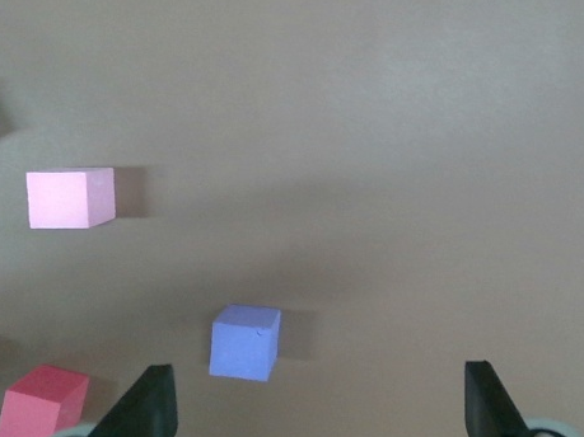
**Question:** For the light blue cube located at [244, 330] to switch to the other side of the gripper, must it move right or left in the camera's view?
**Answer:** right

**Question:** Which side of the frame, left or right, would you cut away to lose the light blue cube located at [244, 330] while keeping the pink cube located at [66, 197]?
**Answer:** right

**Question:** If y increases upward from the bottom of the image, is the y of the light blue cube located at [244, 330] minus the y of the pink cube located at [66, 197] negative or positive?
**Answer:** negative

